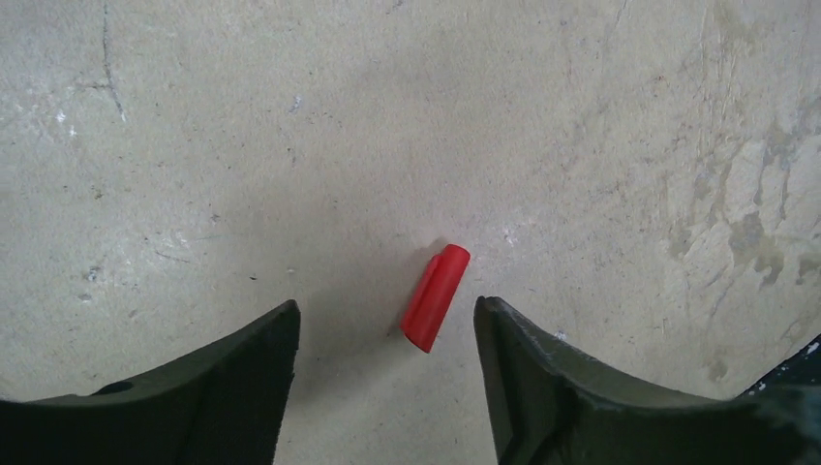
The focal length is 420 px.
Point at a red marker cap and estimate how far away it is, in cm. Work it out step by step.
Location: (436, 295)
Opposite edges: (412, 342), (454, 244)
Size in the image = sqrt((454 - 412)^2 + (342 - 244)^2) = 107 px
True size ≈ 4.3 cm
Distance from the camera = focal length * true size / size in the image = 420 * 4.3 / 107 = 16.9 cm
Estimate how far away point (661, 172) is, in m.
0.200
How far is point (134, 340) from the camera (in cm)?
14.5
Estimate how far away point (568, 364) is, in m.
0.091
